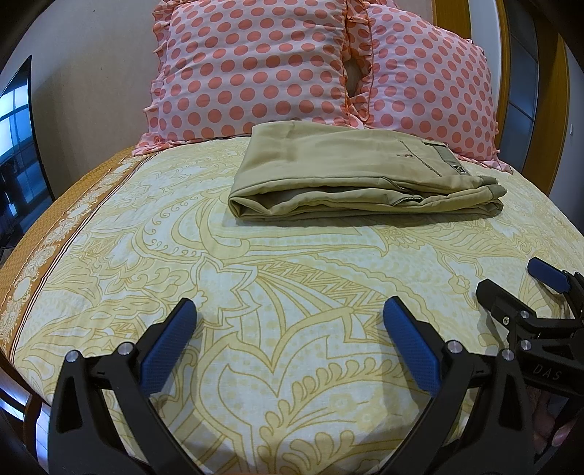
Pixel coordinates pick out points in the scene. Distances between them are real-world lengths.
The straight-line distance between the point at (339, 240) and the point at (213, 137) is 37.7 cm.
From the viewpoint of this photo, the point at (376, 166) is 22.7 cm away.
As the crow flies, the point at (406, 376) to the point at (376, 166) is 20.8 cm.
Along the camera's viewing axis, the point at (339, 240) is 16.4 cm out.
